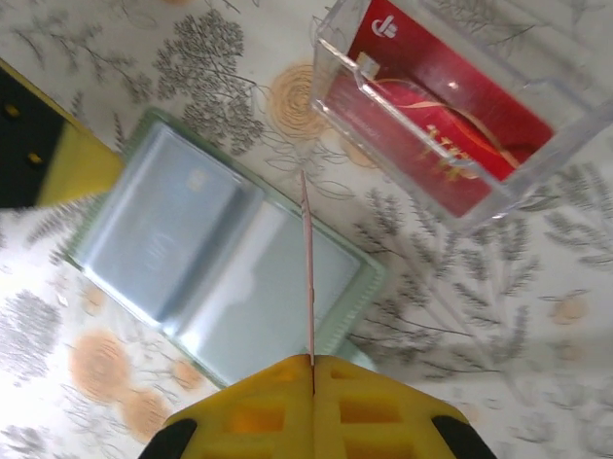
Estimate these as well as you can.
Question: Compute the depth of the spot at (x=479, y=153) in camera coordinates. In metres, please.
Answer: 0.151 m.

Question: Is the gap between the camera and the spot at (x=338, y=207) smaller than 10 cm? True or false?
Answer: False.

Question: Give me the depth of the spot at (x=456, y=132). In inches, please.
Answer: 6.0 in.

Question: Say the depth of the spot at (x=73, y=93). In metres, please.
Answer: 0.230 m.

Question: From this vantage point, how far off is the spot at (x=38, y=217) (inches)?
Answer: 9.3 in.

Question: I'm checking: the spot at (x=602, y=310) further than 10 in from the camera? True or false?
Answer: False.

